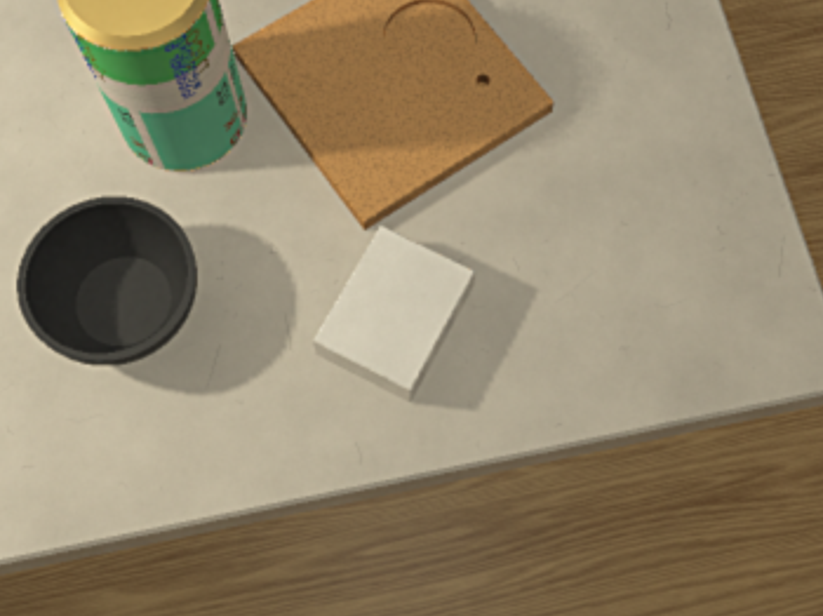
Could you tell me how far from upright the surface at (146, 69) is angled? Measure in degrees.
0 deg
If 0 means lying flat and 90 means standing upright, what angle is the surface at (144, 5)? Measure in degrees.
0 deg
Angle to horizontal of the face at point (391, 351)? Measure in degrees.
0 deg
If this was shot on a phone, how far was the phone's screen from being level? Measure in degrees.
19 deg
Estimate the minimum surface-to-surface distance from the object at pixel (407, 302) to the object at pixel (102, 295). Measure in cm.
6 cm
